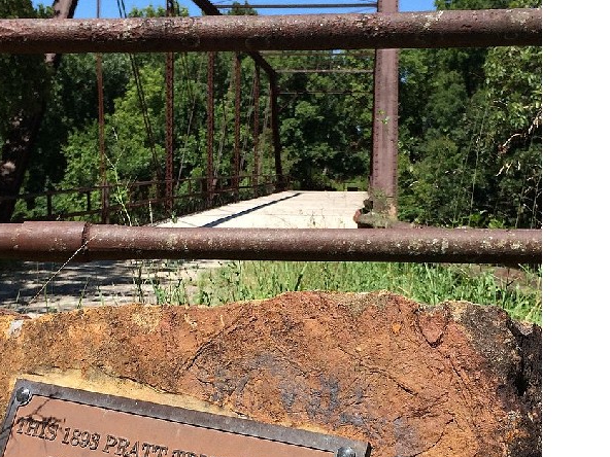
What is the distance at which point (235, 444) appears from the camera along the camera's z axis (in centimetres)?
181

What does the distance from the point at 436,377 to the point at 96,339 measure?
866mm

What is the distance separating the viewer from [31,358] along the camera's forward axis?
209cm

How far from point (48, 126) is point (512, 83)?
18.2 m

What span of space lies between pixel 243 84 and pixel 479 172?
2753 centimetres

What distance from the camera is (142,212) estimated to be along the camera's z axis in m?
9.27

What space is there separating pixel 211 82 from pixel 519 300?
10549mm

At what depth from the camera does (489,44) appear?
2.09 m

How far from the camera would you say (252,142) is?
2164cm

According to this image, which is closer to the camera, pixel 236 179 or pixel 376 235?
pixel 376 235

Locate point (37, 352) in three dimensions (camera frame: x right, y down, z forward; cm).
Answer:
(-70, 32, 210)

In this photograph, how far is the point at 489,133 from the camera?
3.51m

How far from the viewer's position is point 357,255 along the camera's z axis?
2.06 m

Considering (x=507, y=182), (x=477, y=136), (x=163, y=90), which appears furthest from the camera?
(x=163, y=90)

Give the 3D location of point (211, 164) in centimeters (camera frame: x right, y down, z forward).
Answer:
(-170, -117, 1495)

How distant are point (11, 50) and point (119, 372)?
0.89 m

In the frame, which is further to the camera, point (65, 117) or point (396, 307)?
point (65, 117)

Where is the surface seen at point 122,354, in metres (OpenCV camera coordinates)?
(-0.46, 0.32, 2.03)

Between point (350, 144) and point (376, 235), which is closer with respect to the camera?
point (376, 235)

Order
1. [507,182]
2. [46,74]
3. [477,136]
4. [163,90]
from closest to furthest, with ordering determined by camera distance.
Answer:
[477,136] → [507,182] → [46,74] → [163,90]

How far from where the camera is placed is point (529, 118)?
5.15 m

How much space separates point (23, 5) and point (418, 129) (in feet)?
80.5

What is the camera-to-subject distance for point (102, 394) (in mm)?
1977
